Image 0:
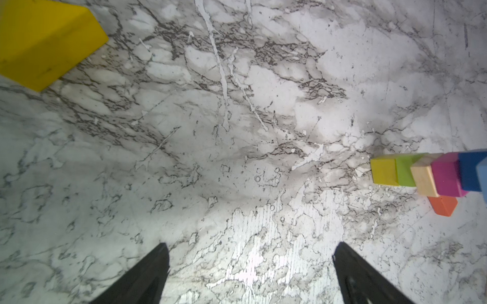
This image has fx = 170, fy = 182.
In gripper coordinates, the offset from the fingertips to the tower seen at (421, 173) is 16.4 cm to the right, 0.2 cm up and 7.4 cm forward.
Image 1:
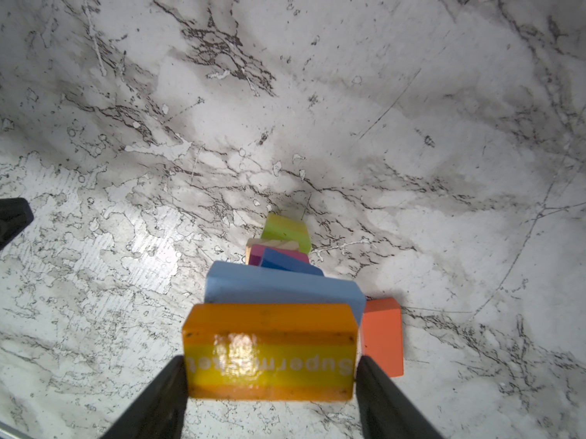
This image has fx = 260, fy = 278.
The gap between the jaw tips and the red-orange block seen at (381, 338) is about 14.3 cm.
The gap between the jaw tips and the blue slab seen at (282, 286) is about 2.9 cm.
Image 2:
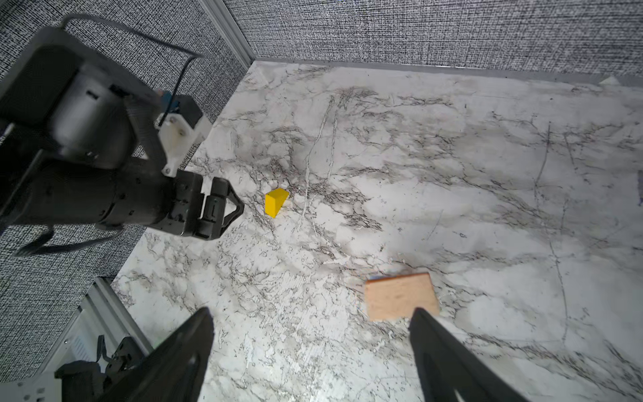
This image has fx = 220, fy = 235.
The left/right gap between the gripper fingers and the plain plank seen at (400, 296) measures 7.9 cm to the right.
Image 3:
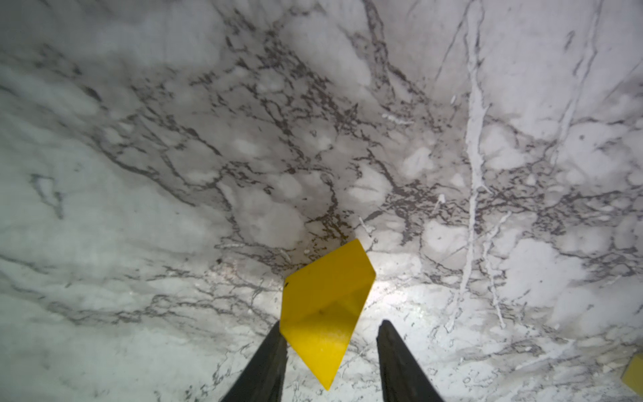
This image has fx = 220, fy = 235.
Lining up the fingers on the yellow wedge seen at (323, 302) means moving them 0.2 cm to the left and 1.9 cm up.
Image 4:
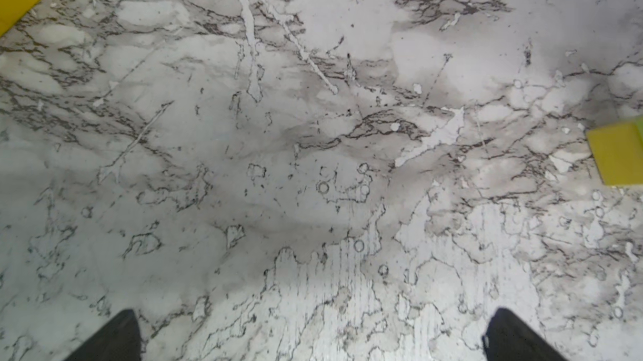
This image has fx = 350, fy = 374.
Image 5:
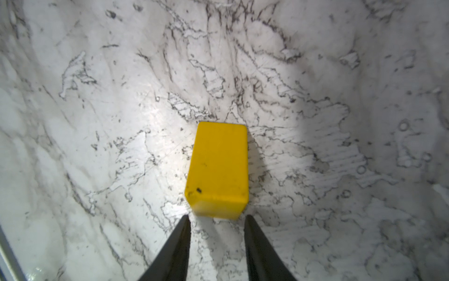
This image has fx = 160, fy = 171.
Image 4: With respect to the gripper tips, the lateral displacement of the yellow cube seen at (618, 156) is 15.9 cm to the right.
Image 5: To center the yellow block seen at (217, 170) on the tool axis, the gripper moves 0.1 cm to the right and 3.9 cm up.
